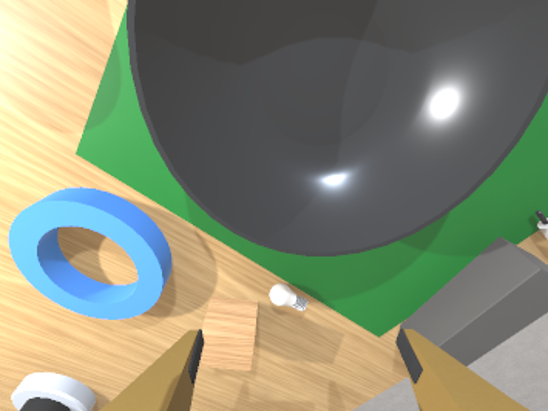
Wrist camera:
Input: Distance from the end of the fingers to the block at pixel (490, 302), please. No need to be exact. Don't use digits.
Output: Eighteen centimetres
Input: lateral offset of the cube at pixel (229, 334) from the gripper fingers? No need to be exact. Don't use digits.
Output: Four centimetres left
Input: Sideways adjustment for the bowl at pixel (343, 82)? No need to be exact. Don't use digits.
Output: Three centimetres right
